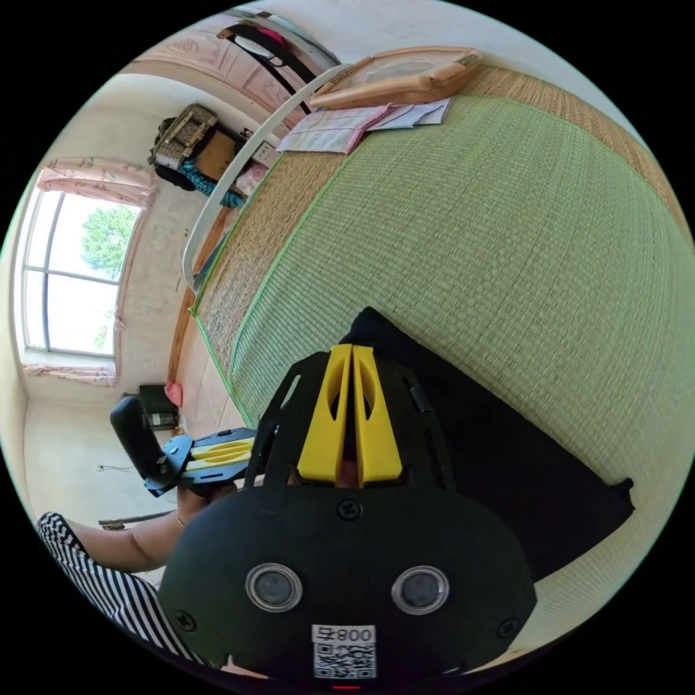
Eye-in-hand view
What's the depth to the surface at (x=241, y=228)? Answer: It's 35.5 cm away.
Which object, the surface at (x=271, y=345) or the surface at (x=465, y=339), has more distance to the camera? Answer: the surface at (x=271, y=345)
How much further from the lens than the surface at (x=201, y=227) is the surface at (x=169, y=381)? Answer: 192.5 cm farther.
distance camera the surface at (x=305, y=276) Answer: Its depth is about 23.7 cm.
how far the surface at (x=305, y=276) from the surface at (x=465, y=339) Answer: They're about 19.2 cm apart.
Estimate the distance from the camera to the surface at (x=177, y=379). Answer: 227.2 cm or so.
